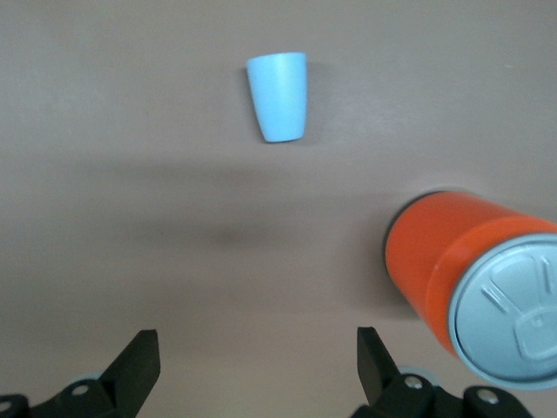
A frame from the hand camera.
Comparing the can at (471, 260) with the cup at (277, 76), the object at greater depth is the cup.
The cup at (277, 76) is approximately 7.1 cm in width.
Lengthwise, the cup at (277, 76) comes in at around 10.6 cm.
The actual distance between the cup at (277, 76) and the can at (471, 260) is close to 30.2 cm.
